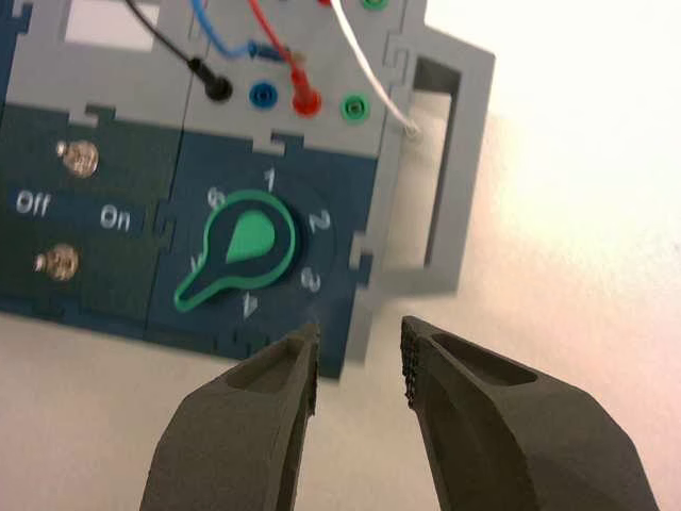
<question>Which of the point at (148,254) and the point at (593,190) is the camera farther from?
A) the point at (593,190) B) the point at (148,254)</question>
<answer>A</answer>
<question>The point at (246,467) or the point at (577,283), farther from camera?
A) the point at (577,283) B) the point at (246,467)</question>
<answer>A</answer>
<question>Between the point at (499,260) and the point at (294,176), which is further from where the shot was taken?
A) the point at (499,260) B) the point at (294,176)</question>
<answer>A</answer>
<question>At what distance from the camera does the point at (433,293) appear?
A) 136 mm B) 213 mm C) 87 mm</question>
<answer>B</answer>
